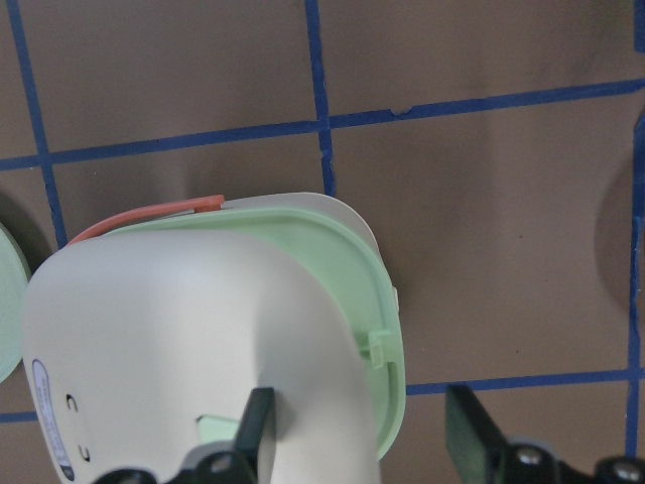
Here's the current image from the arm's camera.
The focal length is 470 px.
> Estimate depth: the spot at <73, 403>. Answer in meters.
About 0.202m.
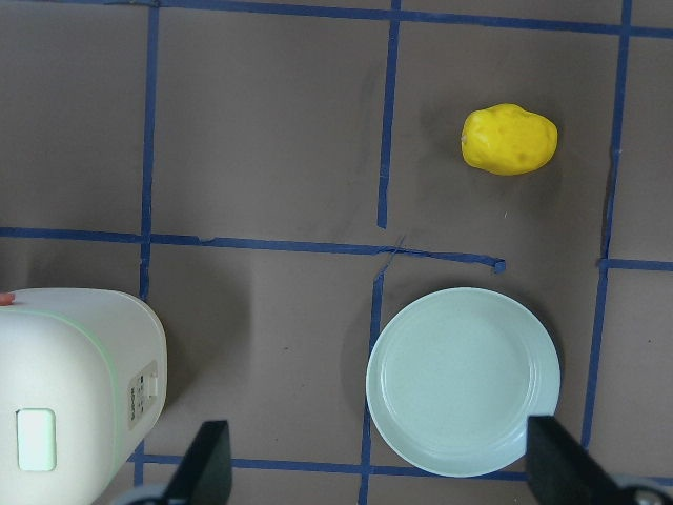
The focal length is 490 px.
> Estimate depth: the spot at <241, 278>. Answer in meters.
About 0.513m.
